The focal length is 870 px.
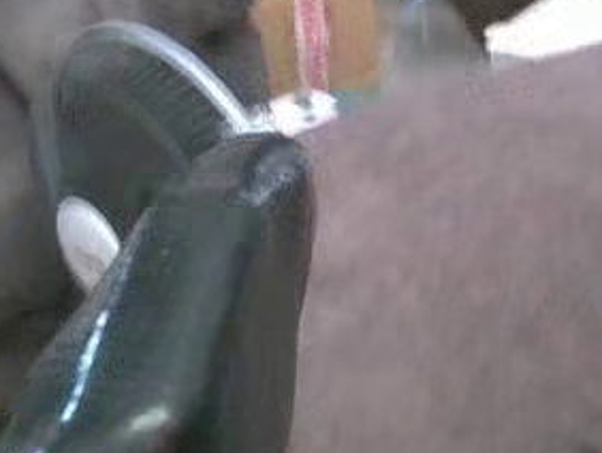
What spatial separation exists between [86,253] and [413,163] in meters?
0.363

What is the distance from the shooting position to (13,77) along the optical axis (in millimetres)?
900

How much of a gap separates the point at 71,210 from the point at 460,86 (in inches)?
14.15

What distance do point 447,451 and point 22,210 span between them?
0.604 m

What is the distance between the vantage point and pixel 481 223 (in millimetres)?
444

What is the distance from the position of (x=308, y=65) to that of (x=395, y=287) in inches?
32.29

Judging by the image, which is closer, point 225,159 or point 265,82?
point 225,159

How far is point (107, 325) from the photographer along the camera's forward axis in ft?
0.205

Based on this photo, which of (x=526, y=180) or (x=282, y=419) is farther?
(x=526, y=180)

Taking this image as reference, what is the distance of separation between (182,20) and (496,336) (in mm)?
553

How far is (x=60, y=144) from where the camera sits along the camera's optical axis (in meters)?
0.775

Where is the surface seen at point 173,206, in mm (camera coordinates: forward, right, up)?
(73, -10, 2)

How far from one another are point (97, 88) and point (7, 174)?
0.641ft

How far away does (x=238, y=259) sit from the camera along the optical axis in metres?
0.067

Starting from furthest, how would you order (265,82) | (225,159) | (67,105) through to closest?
1. (265,82)
2. (67,105)
3. (225,159)

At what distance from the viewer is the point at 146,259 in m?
0.067

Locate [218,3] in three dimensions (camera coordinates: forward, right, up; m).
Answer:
(0.877, -0.082, 0.226)

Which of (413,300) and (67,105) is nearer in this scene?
(413,300)

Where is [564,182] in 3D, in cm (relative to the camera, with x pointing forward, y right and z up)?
(46.3, 14.5, 2.4)

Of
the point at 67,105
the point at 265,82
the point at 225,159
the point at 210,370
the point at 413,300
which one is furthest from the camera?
the point at 265,82

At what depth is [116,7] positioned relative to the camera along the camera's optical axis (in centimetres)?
84.8

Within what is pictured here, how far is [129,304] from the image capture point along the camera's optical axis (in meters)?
0.064

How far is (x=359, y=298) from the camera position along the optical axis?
1.380 feet
